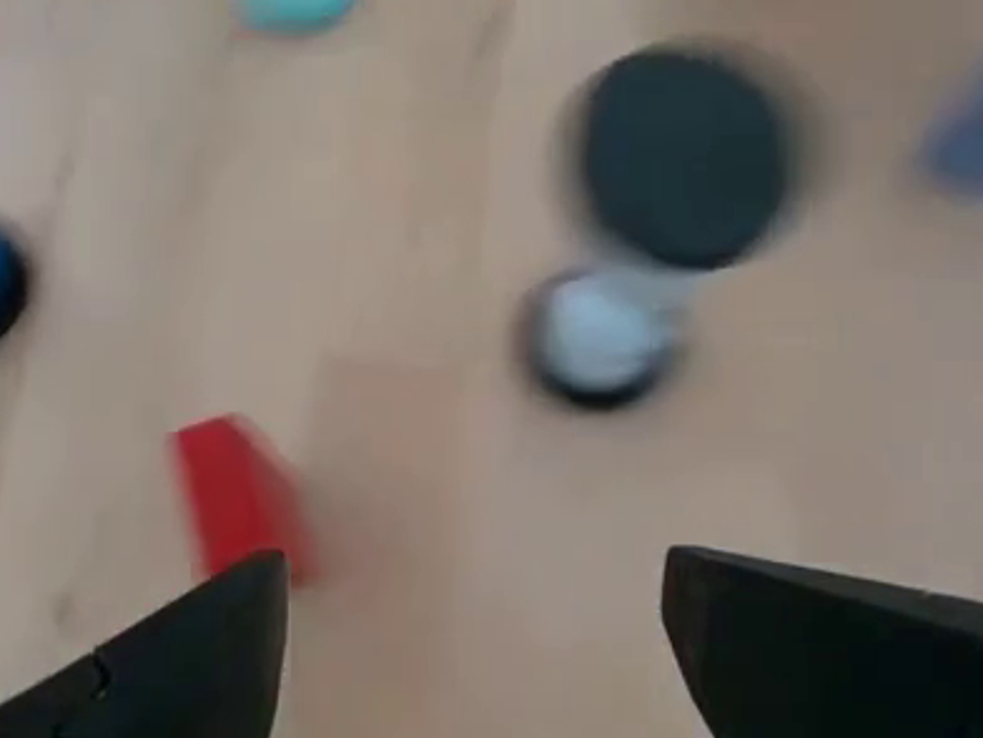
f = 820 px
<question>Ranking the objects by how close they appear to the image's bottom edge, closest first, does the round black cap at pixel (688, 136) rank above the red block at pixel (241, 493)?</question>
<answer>no</answer>
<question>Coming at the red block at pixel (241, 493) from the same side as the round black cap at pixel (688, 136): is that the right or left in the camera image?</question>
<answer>right</answer>
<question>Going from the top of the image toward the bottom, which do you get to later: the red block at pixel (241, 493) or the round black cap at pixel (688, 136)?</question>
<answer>the red block</answer>
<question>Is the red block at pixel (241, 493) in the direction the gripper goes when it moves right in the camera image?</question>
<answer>no</answer>
